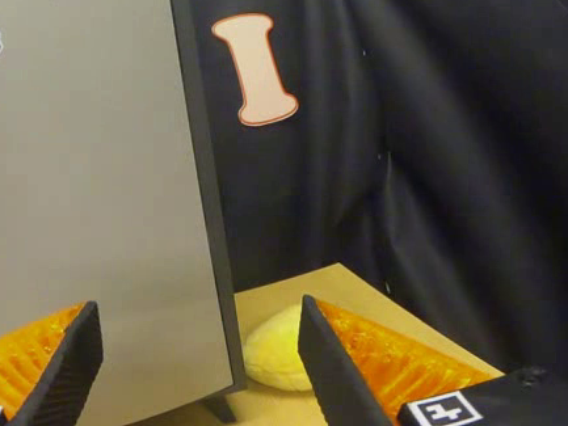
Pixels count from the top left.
closer to camera: the spot at pixel x=507, y=251 or the spot at pixel x=175, y=220? Reply in plain English.
=> Should be the spot at pixel x=175, y=220.
closer to camera: the spot at pixel x=242, y=376 or the spot at pixel x=171, y=192? Reply in plain English.
=> Should be the spot at pixel x=171, y=192.
closer to camera: the spot at pixel x=72, y=210 or the spot at pixel x=377, y=249? Reply in plain English.
=> Should be the spot at pixel x=72, y=210.
Report the depth value at the spot at pixel x=529, y=265. Reply in plain English.
=> I'd estimate 814 mm.
how far between the spot at pixel x=377, y=249 and the spot at pixel x=507, y=251
Reply in plain English.
=> About 383 mm, straight-line.
